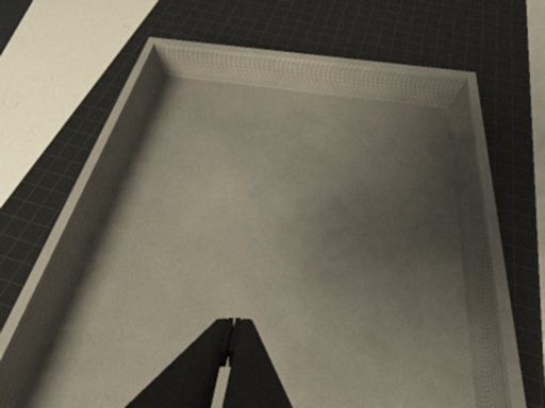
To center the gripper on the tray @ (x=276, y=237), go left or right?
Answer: right
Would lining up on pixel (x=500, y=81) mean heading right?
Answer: yes
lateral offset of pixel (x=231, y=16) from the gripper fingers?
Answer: 1.8 cm left
